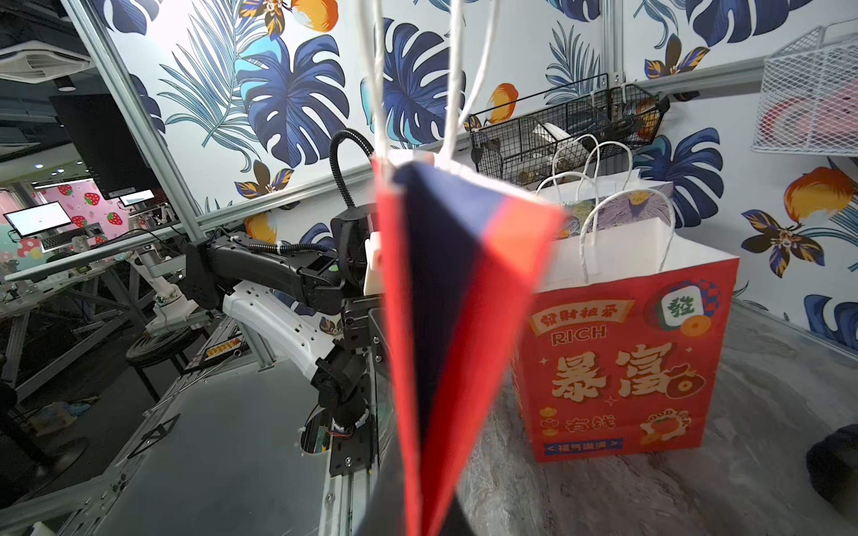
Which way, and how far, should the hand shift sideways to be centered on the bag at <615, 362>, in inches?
Around 9.0 in to the right.
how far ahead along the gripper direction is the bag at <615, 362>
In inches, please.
Close to 8.0 in.
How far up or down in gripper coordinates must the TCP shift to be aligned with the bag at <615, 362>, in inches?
The gripper should go 6.5 in down.
